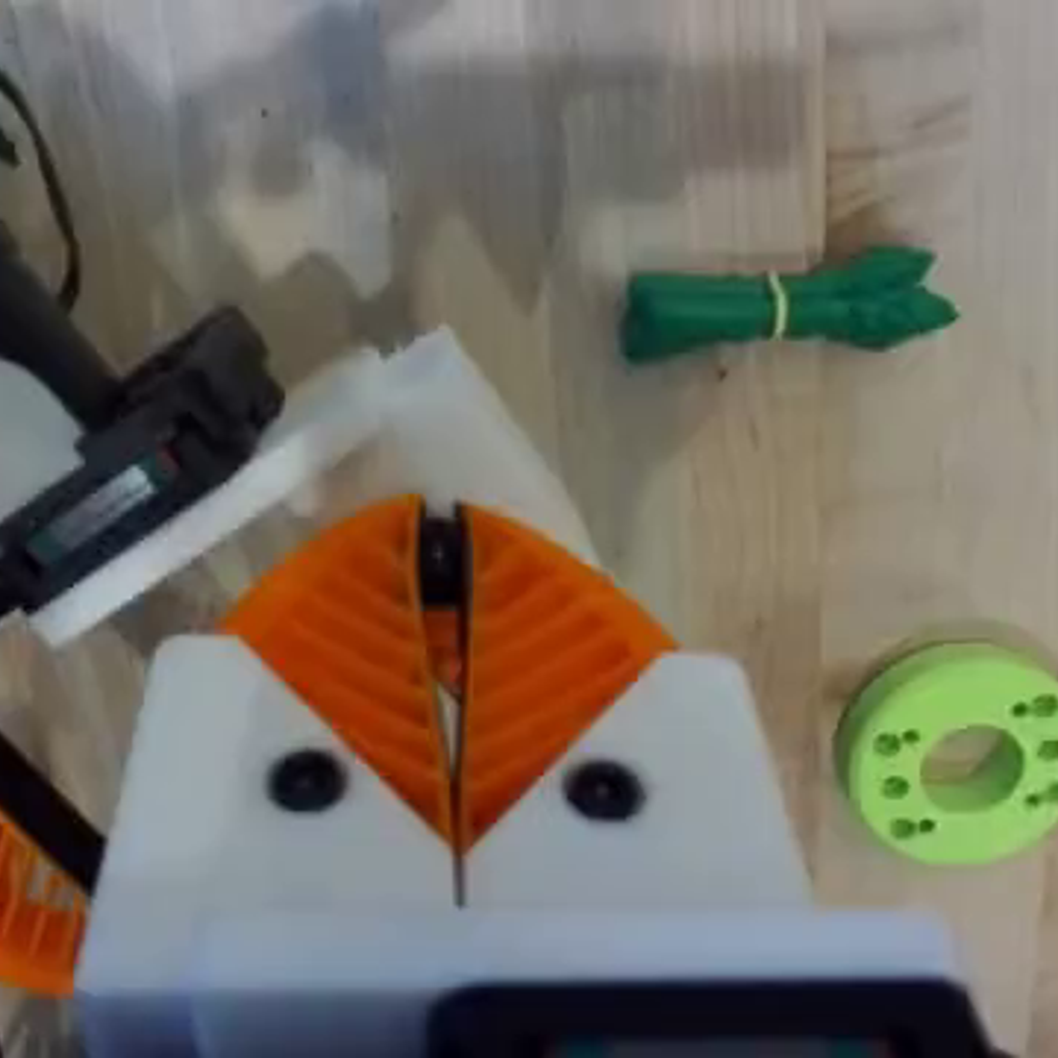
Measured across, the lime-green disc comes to 86 mm.
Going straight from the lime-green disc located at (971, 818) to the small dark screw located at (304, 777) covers 353 mm.
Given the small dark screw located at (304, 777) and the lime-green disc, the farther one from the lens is the lime-green disc.
